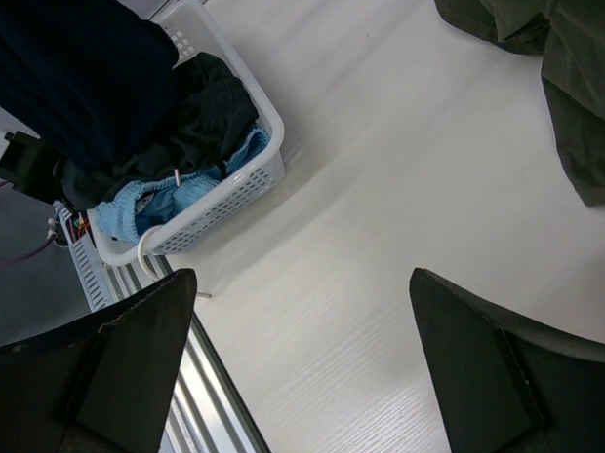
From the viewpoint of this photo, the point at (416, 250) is 16.4 inches away.
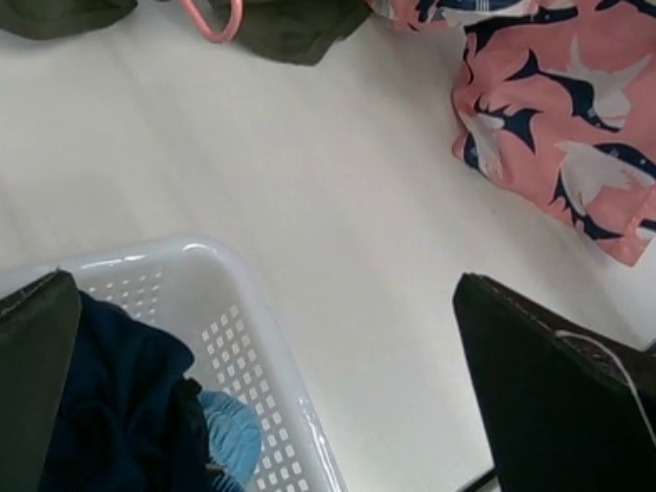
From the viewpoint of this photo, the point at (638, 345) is 26.4 inches away.
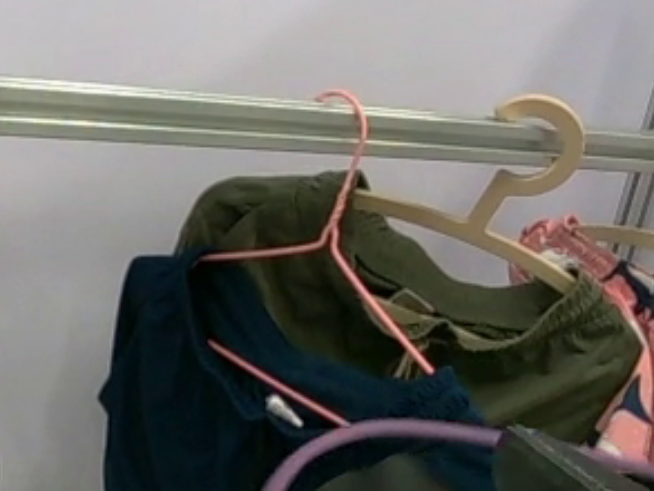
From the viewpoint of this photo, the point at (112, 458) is 31.0 inches away.
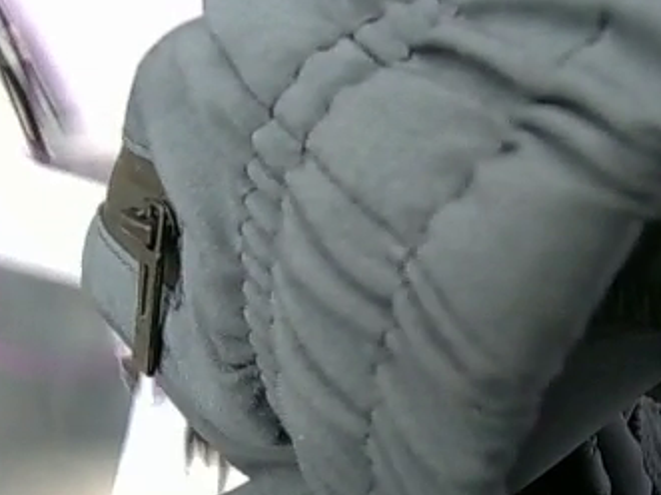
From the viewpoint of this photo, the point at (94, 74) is 34.7 inches away.
